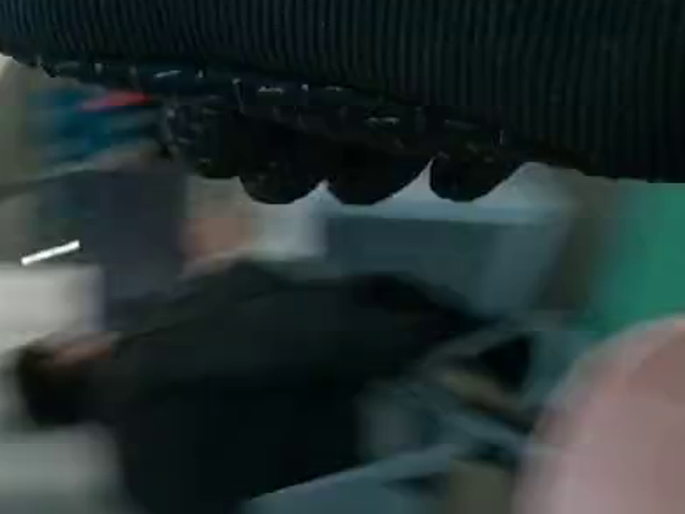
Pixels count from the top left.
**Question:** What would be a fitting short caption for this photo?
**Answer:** Blurred sideways view of a room

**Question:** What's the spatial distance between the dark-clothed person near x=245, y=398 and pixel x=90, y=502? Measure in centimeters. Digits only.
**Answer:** 60.2

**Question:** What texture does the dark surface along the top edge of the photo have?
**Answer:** fine parallel ridges

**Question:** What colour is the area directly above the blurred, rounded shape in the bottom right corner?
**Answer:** green

